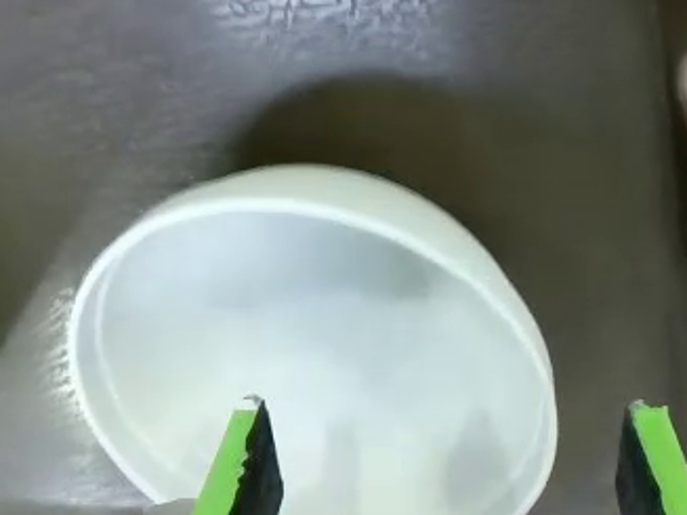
### I want to know how far point (408, 394) is from the camera. Give it in centimeters. Tell me briefly.
Roughly 21.9 cm.

### Is point (578, 314) less than 10 cm away from where the picture was taken?
No

### If I'm looking through this camera, how far away is point (248, 1)? Give it in centimeters. Answer in a sentence.
That's 17.5 cm.

